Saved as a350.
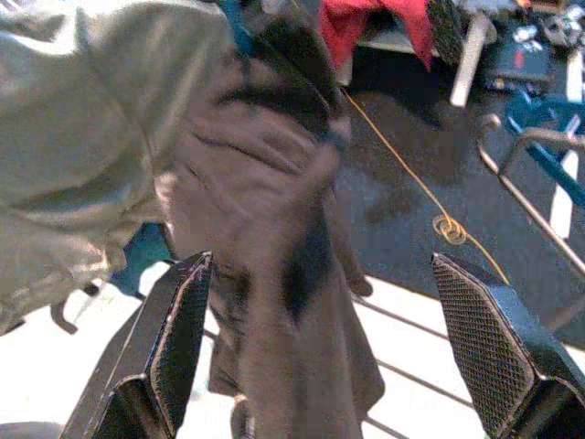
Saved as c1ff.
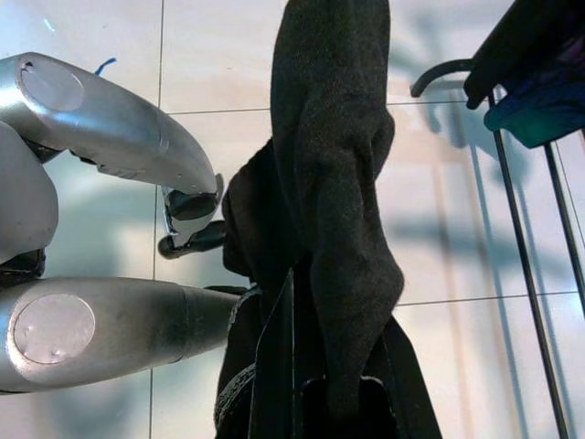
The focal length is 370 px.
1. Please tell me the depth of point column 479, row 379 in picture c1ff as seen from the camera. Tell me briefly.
About 74.2 cm from the camera.
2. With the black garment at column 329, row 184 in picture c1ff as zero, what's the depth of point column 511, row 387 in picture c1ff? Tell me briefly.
Around 67.5 cm deeper.
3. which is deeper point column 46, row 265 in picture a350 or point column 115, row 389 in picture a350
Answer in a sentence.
Point column 46, row 265 in picture a350 sits farther back.
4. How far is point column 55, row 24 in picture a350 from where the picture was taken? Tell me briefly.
Close to 24.8 cm.
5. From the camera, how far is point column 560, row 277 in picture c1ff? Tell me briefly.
Maybe 78.7 cm.
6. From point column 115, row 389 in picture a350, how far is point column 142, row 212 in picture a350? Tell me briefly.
approx 31.9 cm
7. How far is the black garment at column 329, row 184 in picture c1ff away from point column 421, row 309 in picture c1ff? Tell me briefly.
Around 78.0 cm, point to point.
